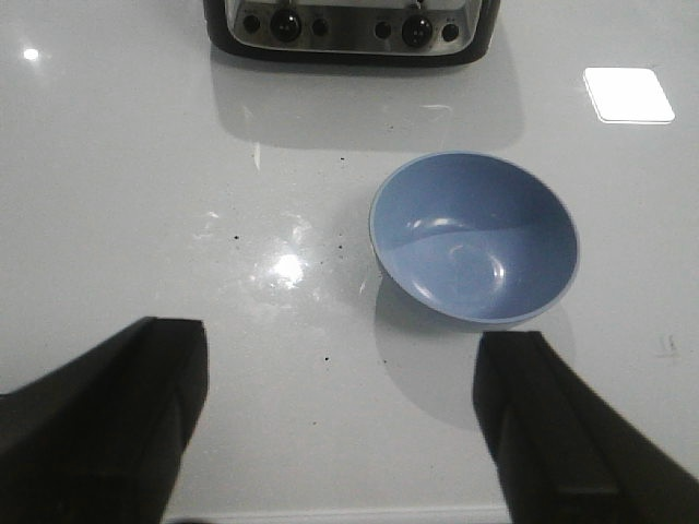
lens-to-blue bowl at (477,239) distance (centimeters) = 40
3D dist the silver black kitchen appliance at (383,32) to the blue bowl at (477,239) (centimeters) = 21
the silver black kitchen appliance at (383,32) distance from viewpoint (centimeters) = 47
